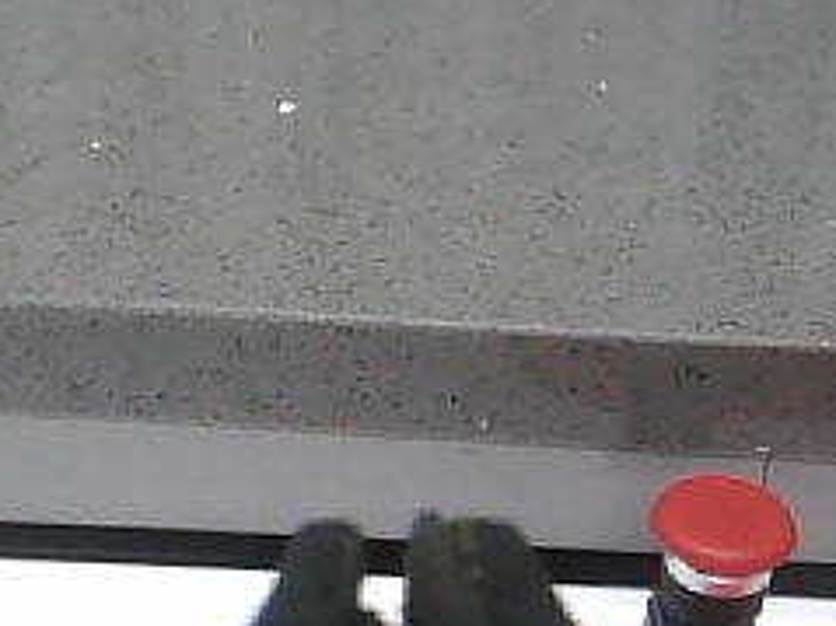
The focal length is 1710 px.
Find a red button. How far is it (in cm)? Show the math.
Location: (718, 522)
Edges: (652, 524), (795, 524)
Apparent size = 795 − 652 = 143 px
Physical size ≈ 3.8 cm
Distance = focal length × physical size / apparent size = 1710 × 3.8 / 143 = 45.4 cm
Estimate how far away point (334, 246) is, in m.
0.548
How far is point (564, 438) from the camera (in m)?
0.525
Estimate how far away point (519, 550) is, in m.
0.112
